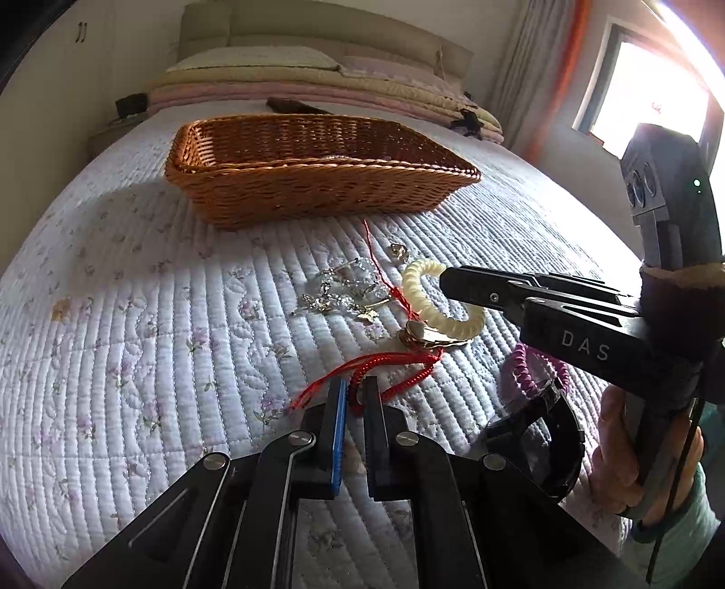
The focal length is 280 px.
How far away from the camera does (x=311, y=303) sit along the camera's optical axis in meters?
0.165

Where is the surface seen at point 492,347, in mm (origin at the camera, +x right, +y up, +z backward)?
(94, -26, -176)

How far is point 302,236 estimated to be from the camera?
0.687ft

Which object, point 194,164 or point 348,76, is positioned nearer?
point 194,164

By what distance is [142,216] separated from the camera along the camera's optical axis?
0.189m

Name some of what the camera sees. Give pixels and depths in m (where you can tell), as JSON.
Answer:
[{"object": "black watch", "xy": [544, 435], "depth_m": 0.134}, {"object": "silver crystal chain", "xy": [340, 290]}, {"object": "brown wicker basket", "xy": [317, 181], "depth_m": 0.180}, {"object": "red cord bracelet", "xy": [390, 367]}]

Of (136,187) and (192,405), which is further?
(136,187)

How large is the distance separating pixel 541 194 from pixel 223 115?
0.847m

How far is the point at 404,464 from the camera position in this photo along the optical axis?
7.1 centimetres

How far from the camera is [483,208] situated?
1.123 feet

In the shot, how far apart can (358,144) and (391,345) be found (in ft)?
0.961

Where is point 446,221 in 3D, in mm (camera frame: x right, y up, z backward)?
(98, 97, -284)

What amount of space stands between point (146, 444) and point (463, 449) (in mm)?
154

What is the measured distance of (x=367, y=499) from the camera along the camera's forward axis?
0.325 feet

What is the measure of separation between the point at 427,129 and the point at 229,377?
0.998m

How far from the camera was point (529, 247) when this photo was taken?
0.301 metres

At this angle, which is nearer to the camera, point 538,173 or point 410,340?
point 410,340

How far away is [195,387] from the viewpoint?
4.55 inches
